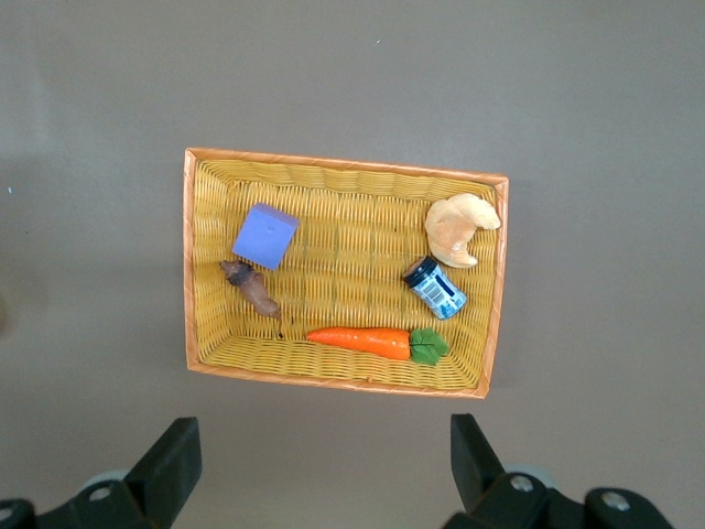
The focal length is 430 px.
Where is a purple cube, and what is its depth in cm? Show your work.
Pixel: (266, 236)
Edges: (253, 262), (277, 210)
Size in pixels = √((277 - 253)² + (262 - 210)²) = 57 px
True size ≈ 7.1 cm
Distance = focal length × true size / size in pixels = 430 × 7.1 / 57 = 53.6 cm
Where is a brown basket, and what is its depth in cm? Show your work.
Pixel: (360, 212)
Edges: (184, 260), (502, 288)
Size in pixels = √((502 - 184)² + (288 - 260)²) = 319 px
True size ≈ 39.2 cm
Distance = focal length × true size / size in pixels = 430 × 39.2 / 319 = 52.8 cm
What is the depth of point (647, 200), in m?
0.564
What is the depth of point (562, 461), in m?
0.616
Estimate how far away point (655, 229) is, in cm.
56.9
